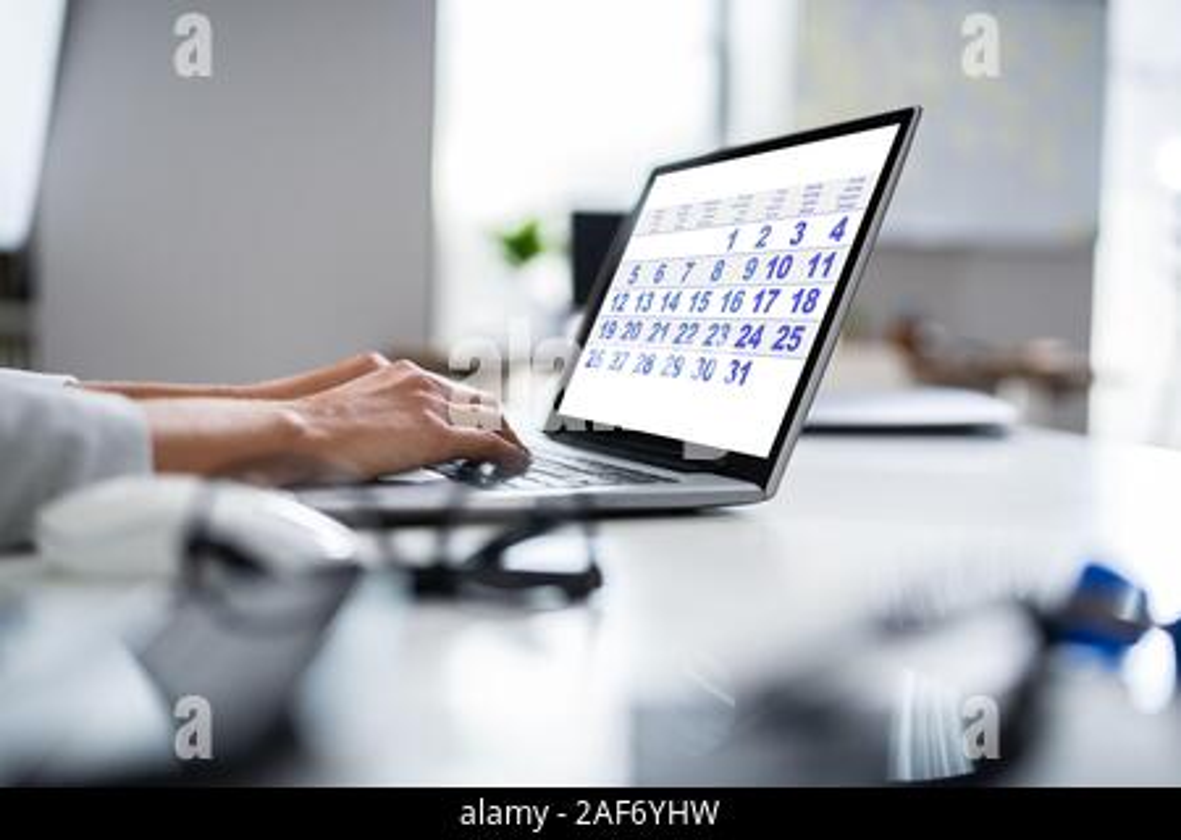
1. Distance of the eyeglasses at pixel column 499, row 549 from the lens (cm)? Tell me briefly.
Depth: 72 cm.
2. What is the distance between the camera and the laptop at pixel column 694, row 334 (cm)? Tell me briefly.
Roughly 97 cm from the viewpoint.
3. Give the 3D distance separating the laptop keyboard at pixel column 549, row 473 and the eyeglasses at pixel column 499, row 549. Give it in cm. Tell me briefly.
I get 20 cm.
4. Am I right that the laptop keyboard at pixel column 549, row 473 is closer to the camera than the point at column 371, row 234, or not? (Y/N)
Y
5. Range to the point at column 232, row 552 (cm)? Tell me briefly.
Somewhere near 69 cm.
6. If I'm looking through this camera, how far away is the point at column 736, row 290 (cm)? Tell me briefly.
The depth is 95 cm.
